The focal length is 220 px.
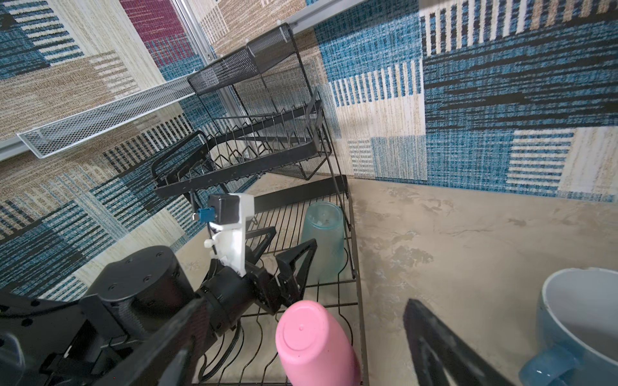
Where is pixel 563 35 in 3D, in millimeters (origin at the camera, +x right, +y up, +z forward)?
(356, 200, 299)

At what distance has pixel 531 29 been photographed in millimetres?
312

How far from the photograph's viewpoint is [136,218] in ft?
2.15

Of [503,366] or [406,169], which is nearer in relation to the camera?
[503,366]

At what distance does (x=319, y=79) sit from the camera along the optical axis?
550 millimetres

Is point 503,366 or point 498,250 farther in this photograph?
point 498,250

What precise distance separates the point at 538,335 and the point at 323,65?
549 millimetres

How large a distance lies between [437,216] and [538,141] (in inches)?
7.78

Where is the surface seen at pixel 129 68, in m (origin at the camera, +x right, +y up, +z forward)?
(-0.491, 0.320, 0.605)

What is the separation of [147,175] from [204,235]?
241 mm

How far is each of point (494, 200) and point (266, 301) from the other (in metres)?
0.45

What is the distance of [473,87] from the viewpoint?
0.39 meters

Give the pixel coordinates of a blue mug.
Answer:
[582,327]

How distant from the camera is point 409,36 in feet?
1.30

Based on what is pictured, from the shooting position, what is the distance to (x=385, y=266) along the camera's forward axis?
1.265ft

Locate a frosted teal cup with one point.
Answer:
[323,243]

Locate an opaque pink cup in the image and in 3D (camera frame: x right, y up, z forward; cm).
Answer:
(314,344), at (0.9, -13.8, 21.0)

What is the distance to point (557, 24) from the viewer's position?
29.7cm

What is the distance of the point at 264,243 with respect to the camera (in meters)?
0.38

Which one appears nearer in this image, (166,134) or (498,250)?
(498,250)
